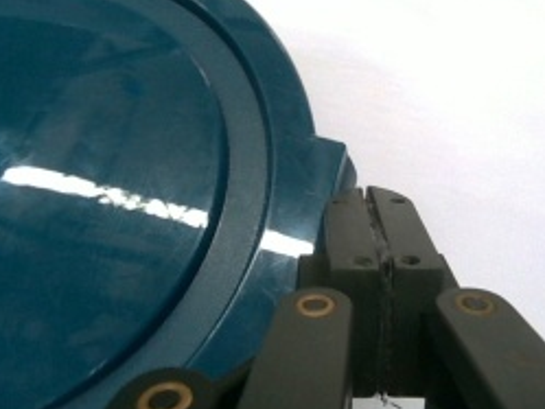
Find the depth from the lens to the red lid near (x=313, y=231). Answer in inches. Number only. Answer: No red lid in view
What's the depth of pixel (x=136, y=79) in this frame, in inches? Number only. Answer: 5.8
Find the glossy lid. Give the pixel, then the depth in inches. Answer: (x=47, y=178), 5.2 inches
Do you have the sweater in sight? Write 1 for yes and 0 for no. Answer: 0
